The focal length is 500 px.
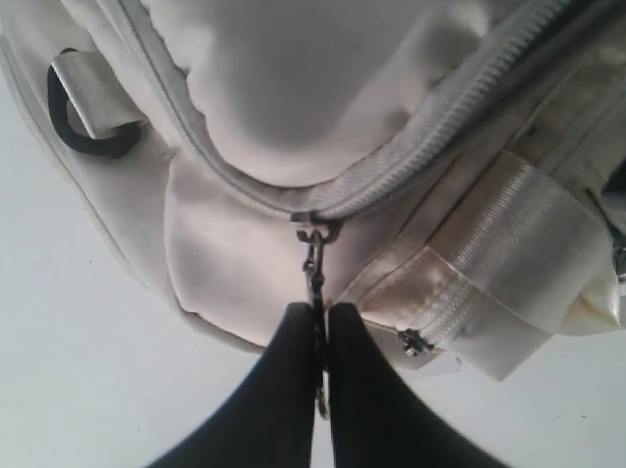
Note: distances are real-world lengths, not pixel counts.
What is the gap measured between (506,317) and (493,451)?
174mm

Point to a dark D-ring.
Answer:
[63, 115]

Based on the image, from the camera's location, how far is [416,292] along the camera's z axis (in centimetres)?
15.7

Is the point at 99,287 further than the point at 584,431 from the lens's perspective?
Yes

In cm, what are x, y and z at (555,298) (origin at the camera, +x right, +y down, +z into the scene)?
(8.1, 2.1, 17.1)

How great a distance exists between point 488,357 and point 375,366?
109mm

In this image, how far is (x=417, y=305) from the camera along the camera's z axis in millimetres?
156

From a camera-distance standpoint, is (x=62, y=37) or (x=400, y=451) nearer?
(x=400, y=451)

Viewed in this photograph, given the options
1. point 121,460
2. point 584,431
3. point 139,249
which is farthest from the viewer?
point 121,460

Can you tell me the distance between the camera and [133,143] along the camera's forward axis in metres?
0.197

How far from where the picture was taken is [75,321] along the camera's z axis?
18.67 inches

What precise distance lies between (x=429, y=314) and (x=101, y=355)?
15.17 inches

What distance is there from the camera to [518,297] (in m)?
0.159

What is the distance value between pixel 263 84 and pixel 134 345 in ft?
1.193

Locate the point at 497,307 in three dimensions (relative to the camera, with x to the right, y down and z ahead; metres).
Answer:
(0.058, 0.023, 0.160)

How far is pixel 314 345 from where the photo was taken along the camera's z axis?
0.326 ft

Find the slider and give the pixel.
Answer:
(317, 227)

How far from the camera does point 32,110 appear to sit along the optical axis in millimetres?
215

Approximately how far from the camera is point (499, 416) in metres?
0.301
